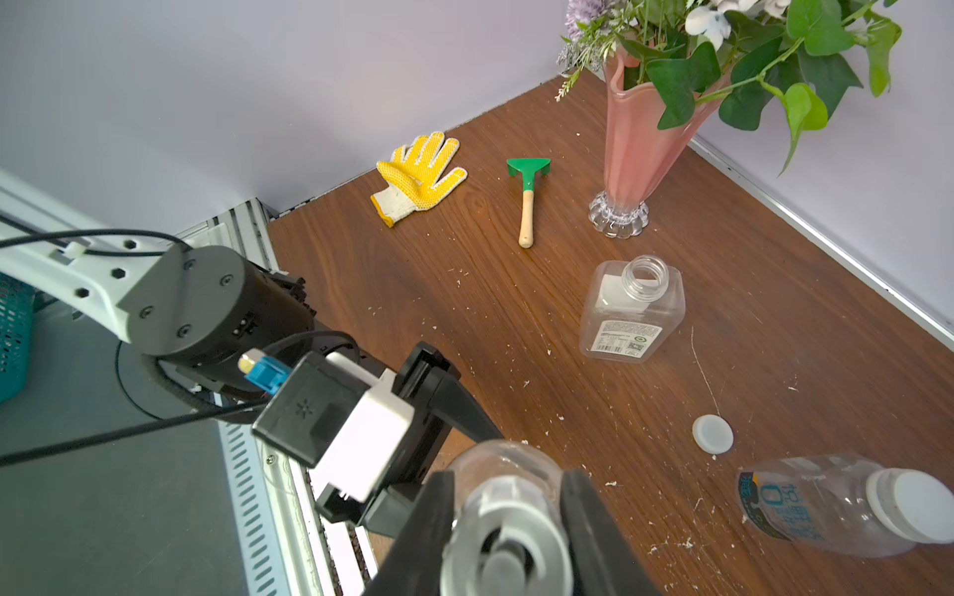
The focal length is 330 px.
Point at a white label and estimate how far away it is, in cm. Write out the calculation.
Position in the image: (624, 338)
Edge pixels: (597, 334), (652, 342)
Apparent span = √((652 - 597)² + (342 - 334)²) = 56 px
Physical span ≈ 6.2 cm
Depth = focal length · physical span / apparent span = 330 · 6.2 / 56 = 36.5 cm
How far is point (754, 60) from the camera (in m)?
0.271
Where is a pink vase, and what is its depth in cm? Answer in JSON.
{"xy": [644, 150], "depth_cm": 38.8}
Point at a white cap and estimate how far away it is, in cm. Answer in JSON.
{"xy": [713, 435], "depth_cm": 39.1}
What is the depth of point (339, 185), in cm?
67.1
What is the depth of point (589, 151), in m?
0.618
